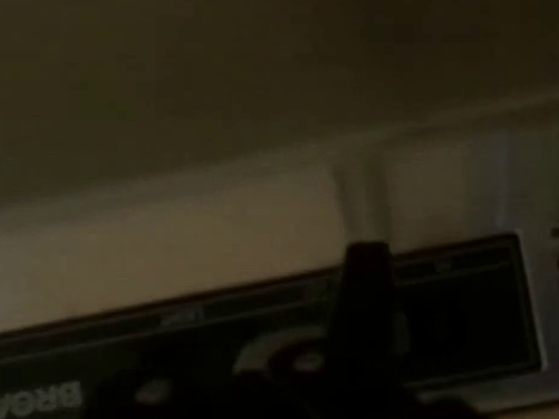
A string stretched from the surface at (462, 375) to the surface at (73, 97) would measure 96 mm.
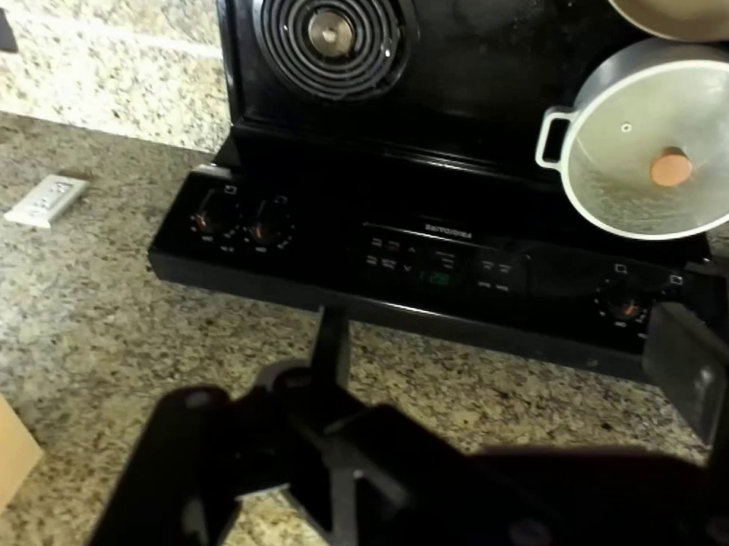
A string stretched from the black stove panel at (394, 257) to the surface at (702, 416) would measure 618 mm.
